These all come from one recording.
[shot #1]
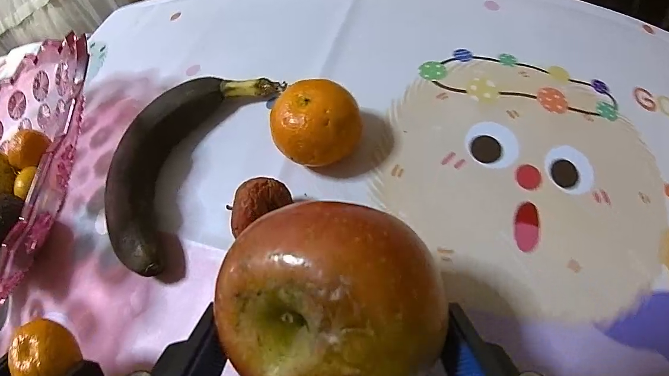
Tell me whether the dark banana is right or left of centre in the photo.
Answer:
left
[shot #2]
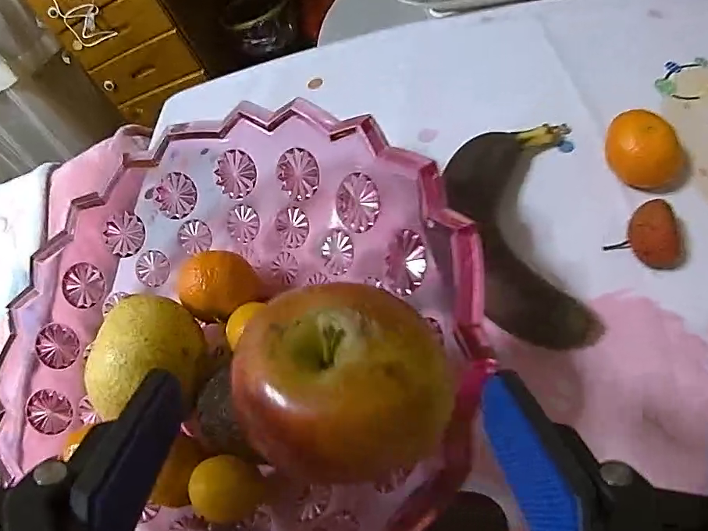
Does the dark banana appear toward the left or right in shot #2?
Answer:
right
